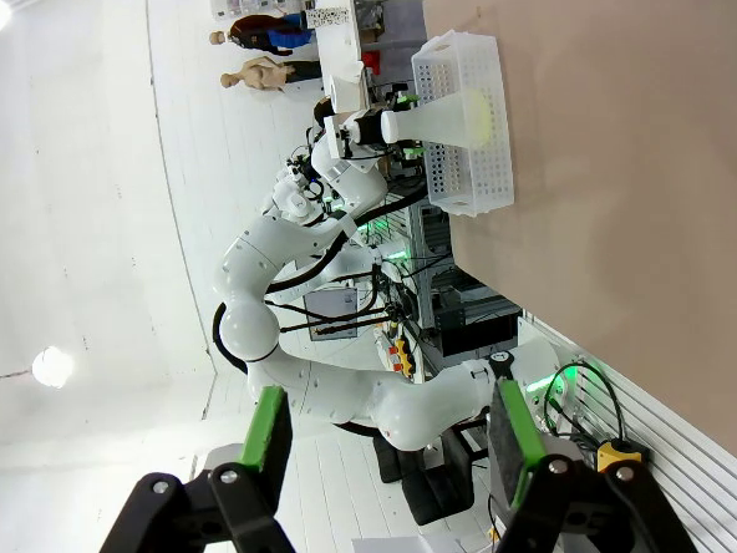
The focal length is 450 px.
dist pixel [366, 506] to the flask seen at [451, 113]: 2.9 meters
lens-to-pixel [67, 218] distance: 3.7 meters
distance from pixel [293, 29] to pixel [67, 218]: 2.8 meters
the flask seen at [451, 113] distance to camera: 0.7 meters
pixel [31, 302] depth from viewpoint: 3.7 meters
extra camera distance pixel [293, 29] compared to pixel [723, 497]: 3.1 meters
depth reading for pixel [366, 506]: 2.9 meters
